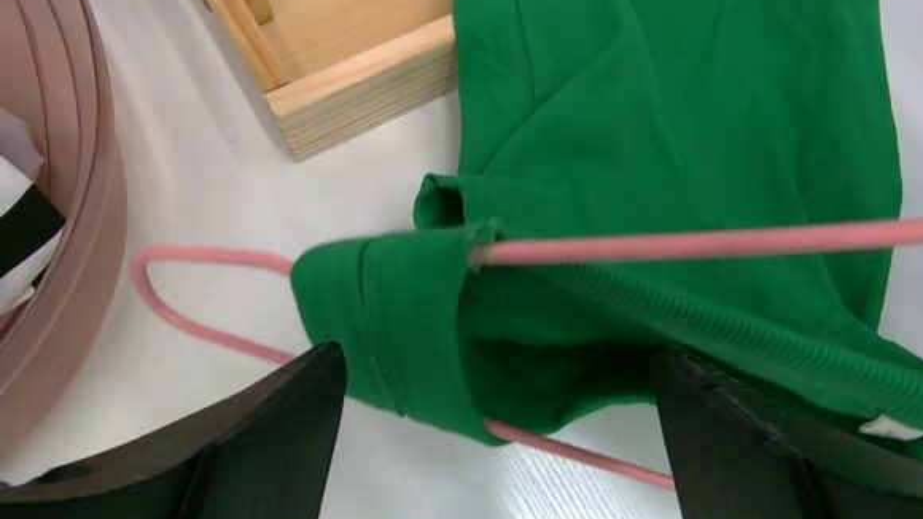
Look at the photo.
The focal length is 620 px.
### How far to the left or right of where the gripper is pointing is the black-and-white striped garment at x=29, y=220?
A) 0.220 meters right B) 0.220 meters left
B)

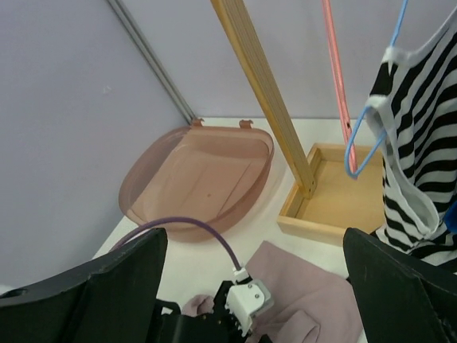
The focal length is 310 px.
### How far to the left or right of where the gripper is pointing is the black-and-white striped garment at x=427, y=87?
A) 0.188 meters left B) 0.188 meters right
B)

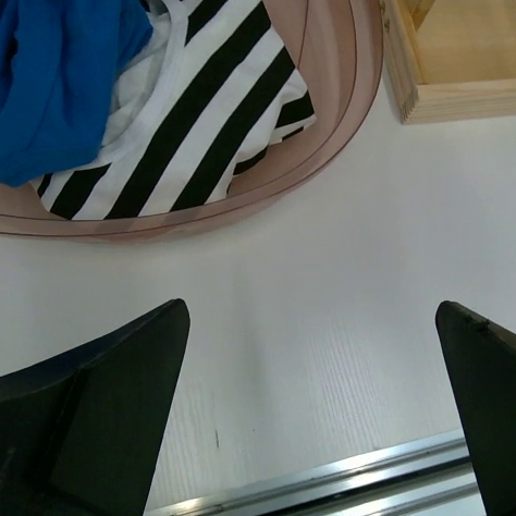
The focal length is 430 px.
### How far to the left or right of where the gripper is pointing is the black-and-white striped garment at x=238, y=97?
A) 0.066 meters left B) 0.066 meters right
A)

